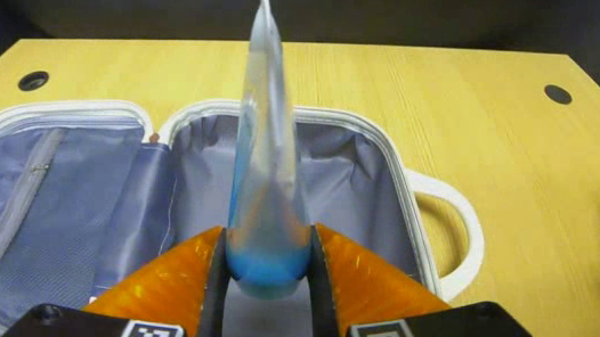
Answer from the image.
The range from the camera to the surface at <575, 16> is 18 inches.
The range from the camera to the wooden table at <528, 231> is 12 inches.
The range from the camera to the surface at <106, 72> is 17 inches.
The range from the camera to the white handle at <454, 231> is 12 inches.
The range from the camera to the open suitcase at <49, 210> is 10 inches.
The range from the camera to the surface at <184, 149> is 12 inches.
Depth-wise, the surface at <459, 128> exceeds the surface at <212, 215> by 4 inches.
